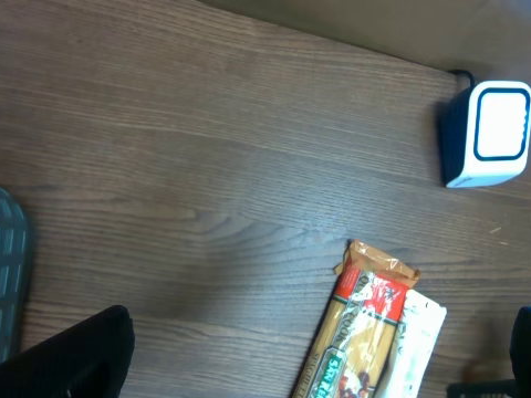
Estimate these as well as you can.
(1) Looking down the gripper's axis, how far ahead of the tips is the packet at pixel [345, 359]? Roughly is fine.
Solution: 21 centimetres
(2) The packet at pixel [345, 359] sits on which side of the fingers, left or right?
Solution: Right
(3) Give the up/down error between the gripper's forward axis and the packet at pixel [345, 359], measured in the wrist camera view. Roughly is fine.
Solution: Down: 26 centimetres
